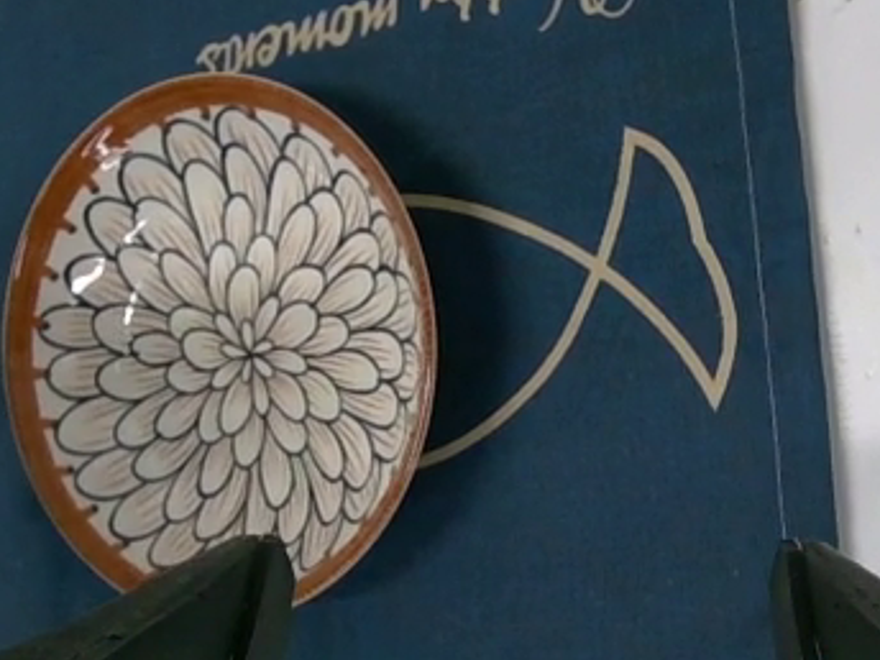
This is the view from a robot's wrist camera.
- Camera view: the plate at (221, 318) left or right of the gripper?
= left
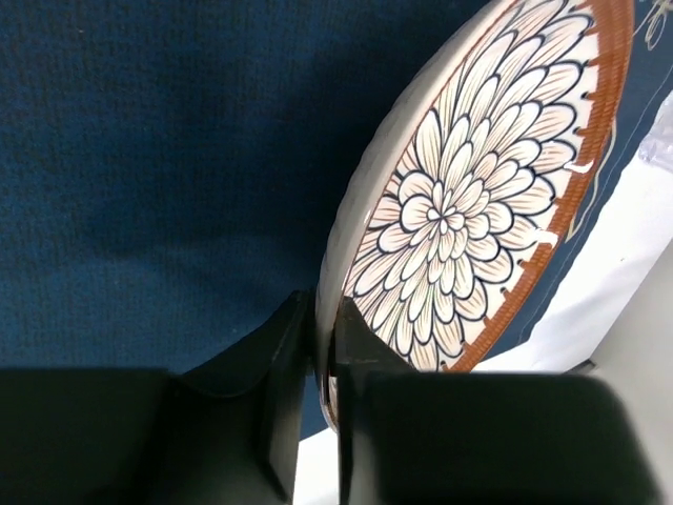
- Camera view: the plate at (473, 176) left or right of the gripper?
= right
